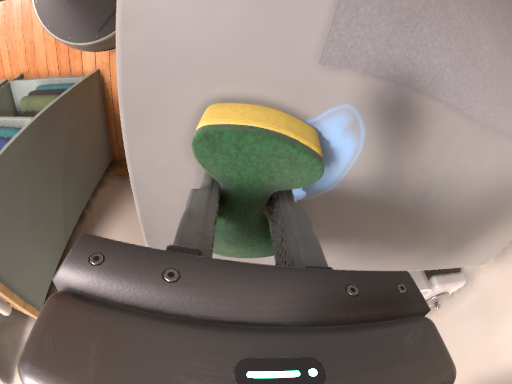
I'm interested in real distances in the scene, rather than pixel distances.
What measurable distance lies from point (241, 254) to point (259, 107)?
97 millimetres

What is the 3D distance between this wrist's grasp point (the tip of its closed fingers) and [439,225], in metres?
0.210

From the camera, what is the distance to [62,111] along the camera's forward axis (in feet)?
2.139

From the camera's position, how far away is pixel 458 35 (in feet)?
0.269

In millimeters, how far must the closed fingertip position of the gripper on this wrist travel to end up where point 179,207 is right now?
60

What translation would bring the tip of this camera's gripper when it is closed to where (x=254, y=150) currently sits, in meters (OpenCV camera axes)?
(0.006, -0.014, -0.047)

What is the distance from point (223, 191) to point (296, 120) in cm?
5.3

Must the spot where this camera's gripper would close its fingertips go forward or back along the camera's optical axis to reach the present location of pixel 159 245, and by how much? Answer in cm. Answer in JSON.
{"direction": "forward", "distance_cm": 6.7}

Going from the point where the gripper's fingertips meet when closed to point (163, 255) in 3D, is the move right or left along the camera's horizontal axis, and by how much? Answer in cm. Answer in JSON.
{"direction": "left", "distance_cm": 1.8}

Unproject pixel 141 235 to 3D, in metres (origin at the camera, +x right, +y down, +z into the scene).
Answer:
(-0.481, 0.183, 0.947)

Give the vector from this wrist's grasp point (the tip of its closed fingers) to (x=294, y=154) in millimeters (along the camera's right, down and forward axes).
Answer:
(24, -13, -46)

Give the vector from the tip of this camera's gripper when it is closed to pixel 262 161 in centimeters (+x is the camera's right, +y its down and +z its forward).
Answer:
(1.0, -1.0, -4.3)

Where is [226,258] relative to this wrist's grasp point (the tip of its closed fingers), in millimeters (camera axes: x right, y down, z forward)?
(-22, 69, 82)

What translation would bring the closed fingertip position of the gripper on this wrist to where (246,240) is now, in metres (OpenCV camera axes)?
(0.001, 0.034, 0.000)

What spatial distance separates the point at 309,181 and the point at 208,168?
0.049 meters

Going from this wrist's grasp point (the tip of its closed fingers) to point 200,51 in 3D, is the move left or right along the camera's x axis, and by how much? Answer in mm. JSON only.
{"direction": "left", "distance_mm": 19}

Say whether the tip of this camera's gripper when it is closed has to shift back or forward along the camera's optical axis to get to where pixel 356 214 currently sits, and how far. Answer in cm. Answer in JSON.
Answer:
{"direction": "forward", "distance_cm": 3.6}

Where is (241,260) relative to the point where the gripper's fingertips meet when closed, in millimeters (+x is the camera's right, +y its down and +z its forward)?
(-7, 72, 85)

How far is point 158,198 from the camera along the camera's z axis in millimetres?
173

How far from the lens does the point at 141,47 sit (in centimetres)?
9.7
